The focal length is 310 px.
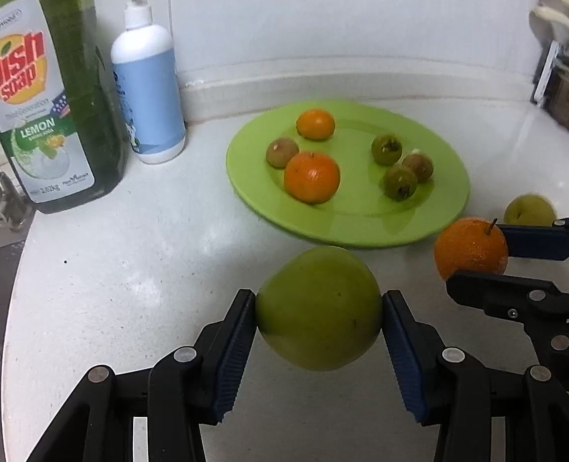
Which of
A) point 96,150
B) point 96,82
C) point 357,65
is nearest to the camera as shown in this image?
point 96,82

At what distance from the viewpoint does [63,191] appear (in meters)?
0.23

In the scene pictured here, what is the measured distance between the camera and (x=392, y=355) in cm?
9.5

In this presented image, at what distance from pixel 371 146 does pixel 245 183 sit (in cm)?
12.3

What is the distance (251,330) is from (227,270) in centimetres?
9.6

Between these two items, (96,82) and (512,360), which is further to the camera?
(96,82)

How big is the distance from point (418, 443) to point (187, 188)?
9.96 inches

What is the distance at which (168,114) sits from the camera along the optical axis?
0.26 meters

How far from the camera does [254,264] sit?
0.672ft

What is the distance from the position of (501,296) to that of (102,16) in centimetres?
40.4

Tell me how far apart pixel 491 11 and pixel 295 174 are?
0.48 metres

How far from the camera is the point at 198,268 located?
0.20 m

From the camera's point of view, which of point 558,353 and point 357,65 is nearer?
point 558,353

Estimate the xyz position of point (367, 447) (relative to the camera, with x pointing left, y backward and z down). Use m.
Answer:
(-0.038, -0.122, 0.109)

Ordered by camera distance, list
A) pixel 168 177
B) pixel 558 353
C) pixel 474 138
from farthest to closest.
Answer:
pixel 474 138
pixel 168 177
pixel 558 353

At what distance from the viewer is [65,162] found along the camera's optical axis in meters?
0.21

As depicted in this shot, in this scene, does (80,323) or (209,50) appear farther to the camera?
(209,50)

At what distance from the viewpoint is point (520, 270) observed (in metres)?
0.19

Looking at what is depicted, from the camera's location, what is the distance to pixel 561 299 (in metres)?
0.08

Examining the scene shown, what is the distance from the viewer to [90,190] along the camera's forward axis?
0.24m

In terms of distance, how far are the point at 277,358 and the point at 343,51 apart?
367mm

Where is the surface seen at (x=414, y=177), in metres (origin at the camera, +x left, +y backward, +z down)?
(-0.104, -0.228, -0.043)

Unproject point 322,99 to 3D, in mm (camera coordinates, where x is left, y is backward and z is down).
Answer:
(-47, -376, -172)
